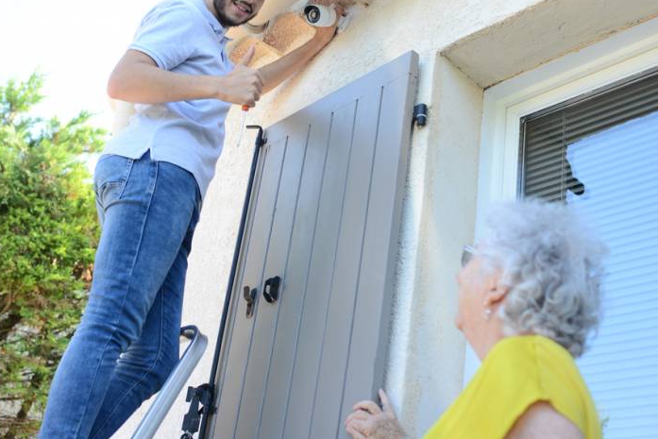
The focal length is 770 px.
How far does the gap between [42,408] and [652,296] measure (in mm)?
4251

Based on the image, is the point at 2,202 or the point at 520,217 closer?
the point at 520,217

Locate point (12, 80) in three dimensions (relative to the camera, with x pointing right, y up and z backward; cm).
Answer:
(-252, 111, -603)

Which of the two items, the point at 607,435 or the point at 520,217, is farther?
the point at 607,435

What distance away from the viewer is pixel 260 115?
130 inches

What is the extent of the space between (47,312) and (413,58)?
3650mm

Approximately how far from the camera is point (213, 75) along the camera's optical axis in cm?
235

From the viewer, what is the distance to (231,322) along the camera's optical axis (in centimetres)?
271

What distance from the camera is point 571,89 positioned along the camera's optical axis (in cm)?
248

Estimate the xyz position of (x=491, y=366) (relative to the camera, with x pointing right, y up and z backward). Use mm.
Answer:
(259, -235, -1258)

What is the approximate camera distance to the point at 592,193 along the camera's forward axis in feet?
7.59

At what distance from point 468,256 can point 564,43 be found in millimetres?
1088

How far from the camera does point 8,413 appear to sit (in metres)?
5.18

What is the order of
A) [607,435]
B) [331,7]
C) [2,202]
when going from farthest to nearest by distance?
[2,202], [331,7], [607,435]

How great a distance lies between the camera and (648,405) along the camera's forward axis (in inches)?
75.8

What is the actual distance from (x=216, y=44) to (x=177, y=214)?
67 centimetres

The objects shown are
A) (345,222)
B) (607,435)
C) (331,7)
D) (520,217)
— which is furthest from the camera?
(331,7)

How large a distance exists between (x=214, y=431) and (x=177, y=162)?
904mm

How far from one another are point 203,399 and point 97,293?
0.75 m

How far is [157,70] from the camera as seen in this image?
7.28 feet

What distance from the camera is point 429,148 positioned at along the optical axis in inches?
93.6

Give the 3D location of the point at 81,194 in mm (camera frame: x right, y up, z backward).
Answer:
(-1813, 187, -5582)

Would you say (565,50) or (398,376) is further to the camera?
(565,50)
